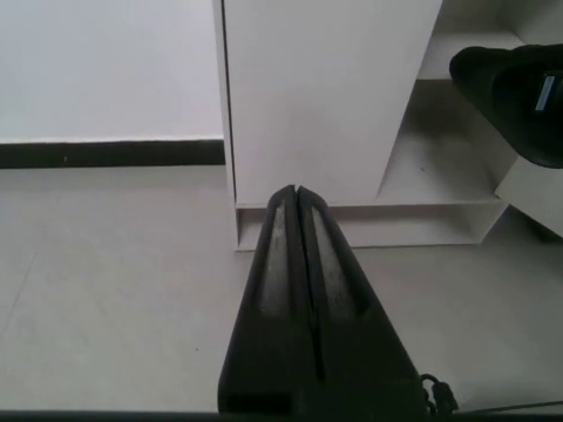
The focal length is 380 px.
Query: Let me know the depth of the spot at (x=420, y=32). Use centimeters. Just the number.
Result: 48.9
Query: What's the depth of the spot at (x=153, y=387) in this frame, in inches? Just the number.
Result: 24.9
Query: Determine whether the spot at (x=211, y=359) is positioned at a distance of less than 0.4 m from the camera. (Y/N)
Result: N.
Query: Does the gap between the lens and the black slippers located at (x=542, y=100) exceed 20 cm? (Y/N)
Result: Y.
